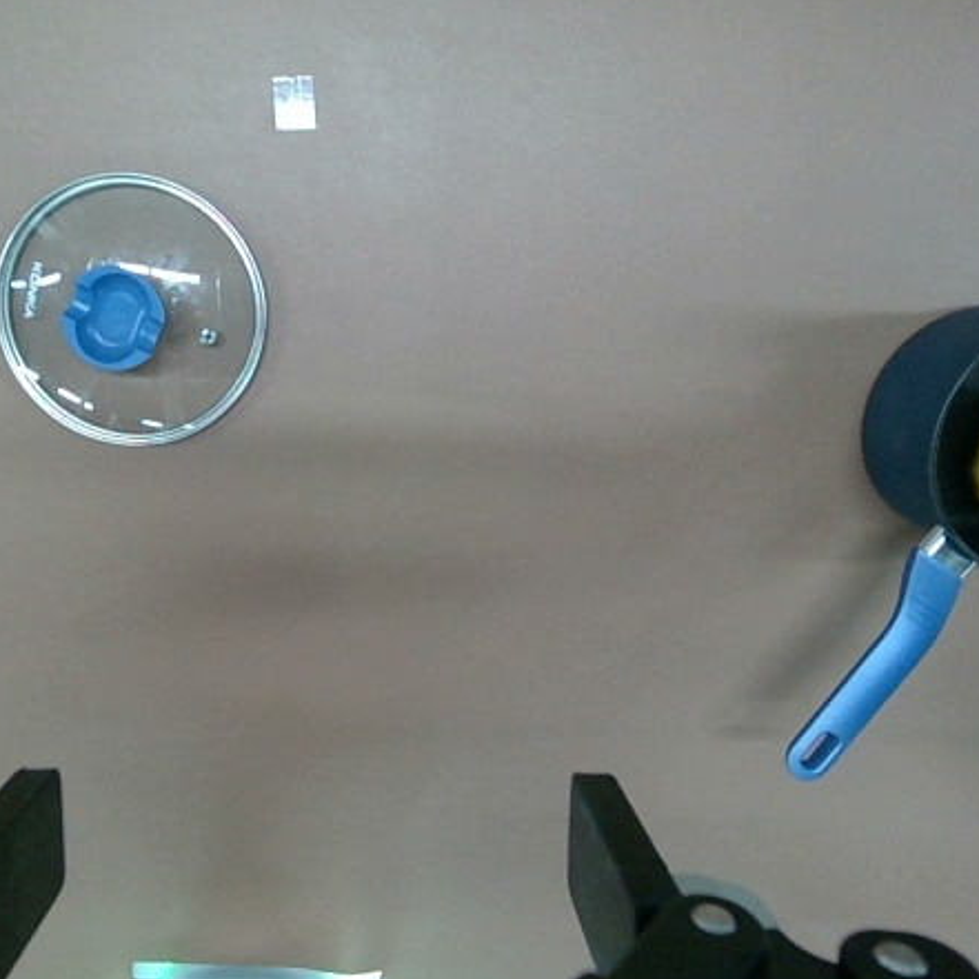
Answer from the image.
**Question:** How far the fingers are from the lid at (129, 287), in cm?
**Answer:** The gap from the gripper tips to the lid at (129, 287) is around 40.4 cm.

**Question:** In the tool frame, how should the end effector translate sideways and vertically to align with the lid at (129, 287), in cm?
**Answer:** Aligning the claw with the lid at (129, 287) in gripper coordinates takes 13.5 cm left and 13.5 cm up.

